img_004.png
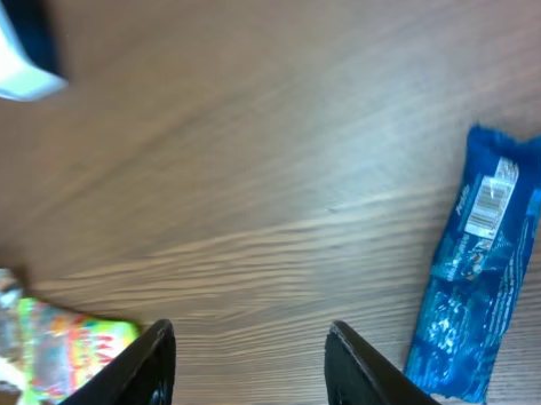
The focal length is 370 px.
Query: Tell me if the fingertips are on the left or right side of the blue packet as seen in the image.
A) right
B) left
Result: B) left
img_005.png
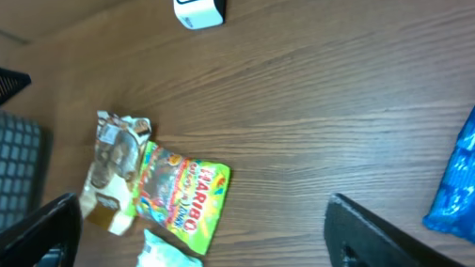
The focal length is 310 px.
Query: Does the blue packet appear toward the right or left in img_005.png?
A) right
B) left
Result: A) right
